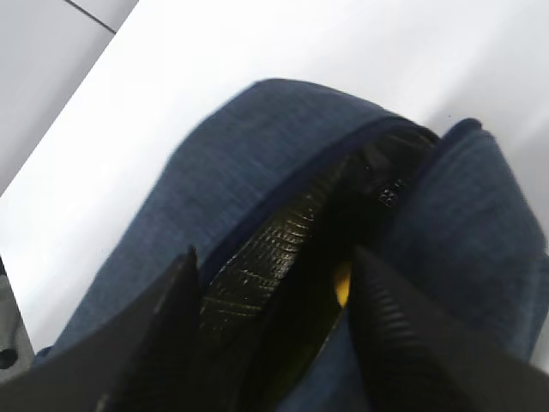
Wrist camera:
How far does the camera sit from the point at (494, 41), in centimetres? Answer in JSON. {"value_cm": 30.2}
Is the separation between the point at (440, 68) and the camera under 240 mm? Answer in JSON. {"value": false}
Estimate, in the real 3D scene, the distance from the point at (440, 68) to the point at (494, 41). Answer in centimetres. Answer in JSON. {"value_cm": 3.9}
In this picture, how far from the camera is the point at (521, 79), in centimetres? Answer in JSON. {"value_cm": 28.6}
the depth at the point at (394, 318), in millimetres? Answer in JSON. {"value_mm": 85}
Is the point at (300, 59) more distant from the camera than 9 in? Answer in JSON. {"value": true}
